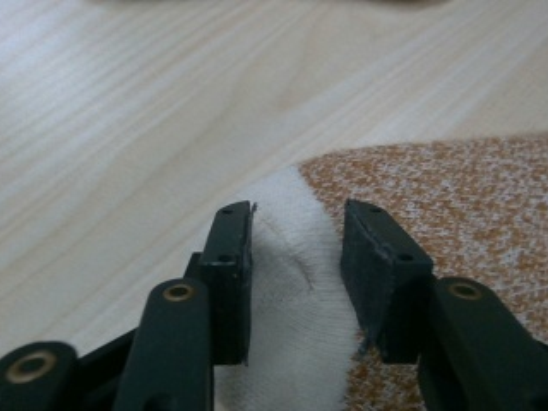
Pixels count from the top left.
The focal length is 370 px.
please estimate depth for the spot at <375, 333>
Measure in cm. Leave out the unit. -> 8.0
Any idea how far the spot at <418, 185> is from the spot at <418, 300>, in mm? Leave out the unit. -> 56
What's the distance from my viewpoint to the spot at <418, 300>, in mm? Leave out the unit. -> 74
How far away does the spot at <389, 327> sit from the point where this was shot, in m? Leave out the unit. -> 0.076
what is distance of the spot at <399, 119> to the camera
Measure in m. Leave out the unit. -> 0.148
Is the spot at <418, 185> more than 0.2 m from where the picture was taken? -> no
